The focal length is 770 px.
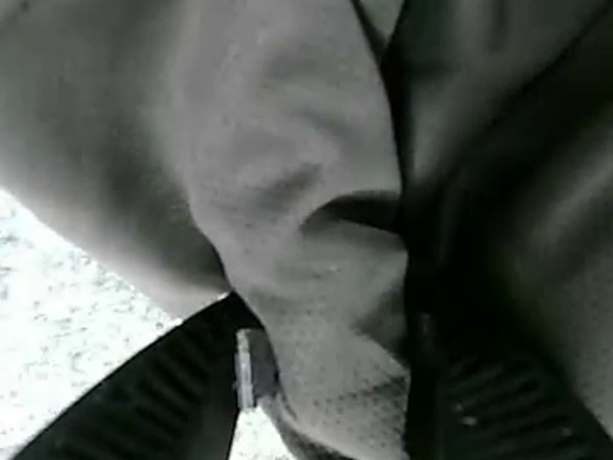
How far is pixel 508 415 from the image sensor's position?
0.097 meters

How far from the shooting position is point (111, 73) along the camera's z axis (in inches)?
4.15

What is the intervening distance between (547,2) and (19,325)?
0.111m

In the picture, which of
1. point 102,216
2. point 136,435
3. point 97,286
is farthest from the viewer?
point 97,286

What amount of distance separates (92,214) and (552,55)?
7.7 cm

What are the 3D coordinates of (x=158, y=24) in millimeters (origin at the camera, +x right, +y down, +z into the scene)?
(-20, -27, 102)

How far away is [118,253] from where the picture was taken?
0.407 ft

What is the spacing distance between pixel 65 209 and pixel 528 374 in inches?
2.78

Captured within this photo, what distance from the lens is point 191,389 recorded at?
0.340ft

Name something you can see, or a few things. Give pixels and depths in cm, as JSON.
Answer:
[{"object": "olive shirt", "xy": [208, 123], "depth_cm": 10.4}]

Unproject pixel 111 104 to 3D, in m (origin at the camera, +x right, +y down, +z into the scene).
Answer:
(-0.028, -0.018, 0.108)

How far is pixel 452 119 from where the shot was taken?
123 mm

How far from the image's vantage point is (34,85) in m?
0.102

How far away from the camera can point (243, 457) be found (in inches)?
7.43

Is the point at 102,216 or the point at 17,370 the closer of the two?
the point at 102,216

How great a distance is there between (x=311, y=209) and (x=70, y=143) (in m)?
0.036

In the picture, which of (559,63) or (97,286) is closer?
(559,63)

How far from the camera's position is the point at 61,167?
0.111 m
